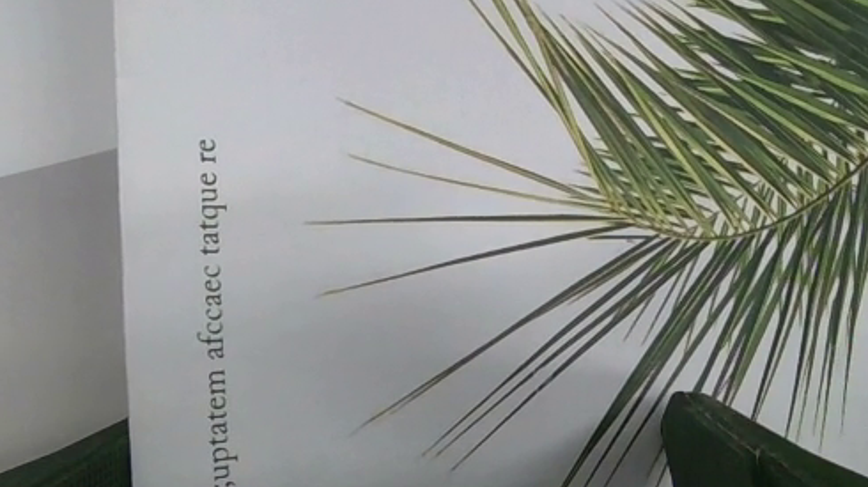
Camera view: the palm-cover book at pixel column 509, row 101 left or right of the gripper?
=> The answer is right.
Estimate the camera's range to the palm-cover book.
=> Somewhere near 0.144 m.
